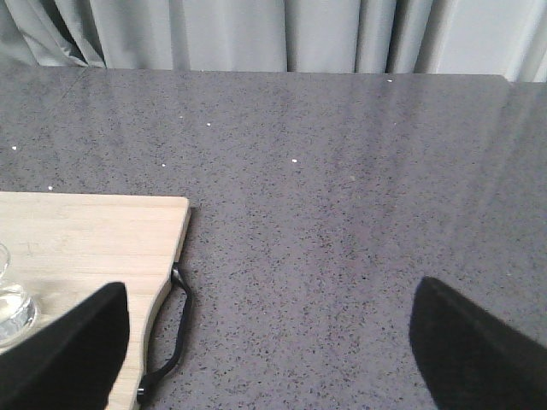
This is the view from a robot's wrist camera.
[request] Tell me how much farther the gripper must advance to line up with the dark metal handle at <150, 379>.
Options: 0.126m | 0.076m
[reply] 0.126m
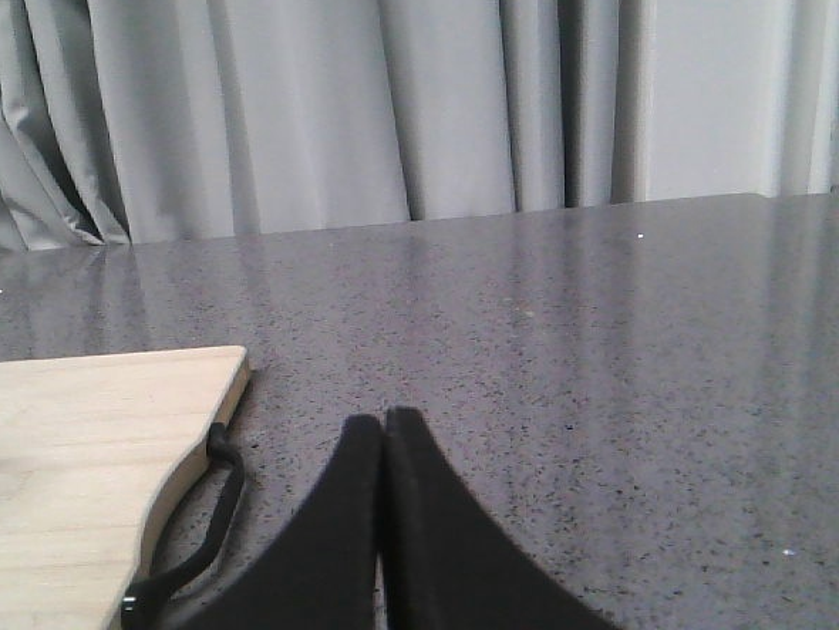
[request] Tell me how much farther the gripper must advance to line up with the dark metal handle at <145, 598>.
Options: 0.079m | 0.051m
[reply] 0.079m
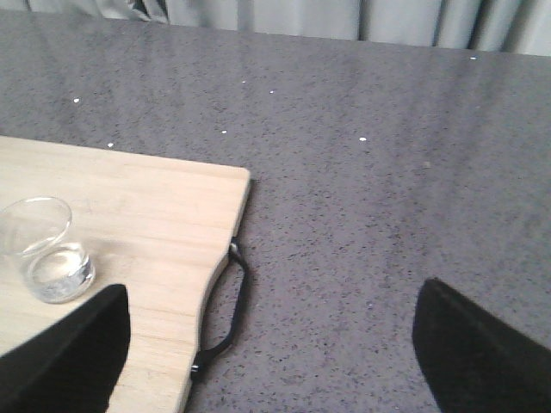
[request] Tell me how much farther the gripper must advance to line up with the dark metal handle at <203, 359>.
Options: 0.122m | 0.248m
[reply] 0.122m
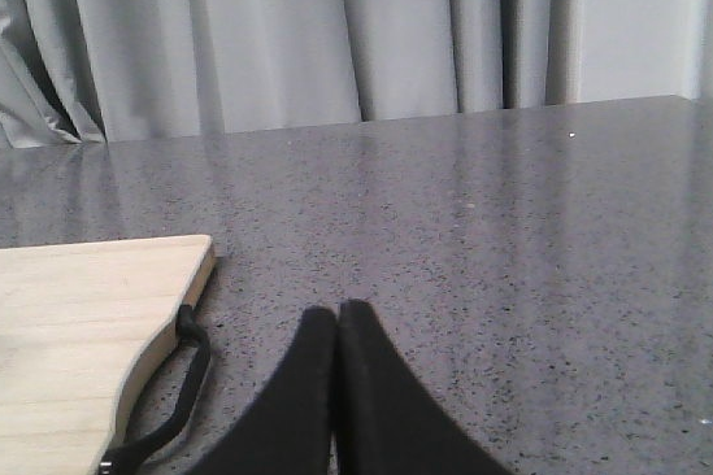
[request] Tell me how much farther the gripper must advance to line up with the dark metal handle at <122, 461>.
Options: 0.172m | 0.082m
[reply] 0.082m
